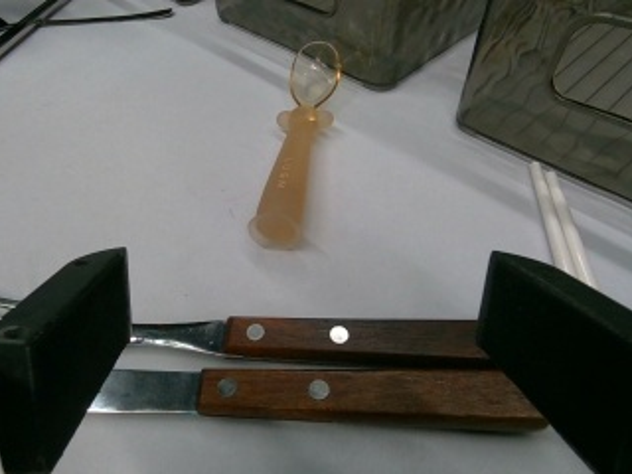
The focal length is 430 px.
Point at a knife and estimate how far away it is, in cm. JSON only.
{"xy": [447, 399], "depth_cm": 11.9}
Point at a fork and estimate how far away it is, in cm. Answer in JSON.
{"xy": [397, 342], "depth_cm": 13.2}
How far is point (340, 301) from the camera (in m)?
0.153
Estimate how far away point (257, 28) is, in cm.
27.4
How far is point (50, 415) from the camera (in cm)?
6.2
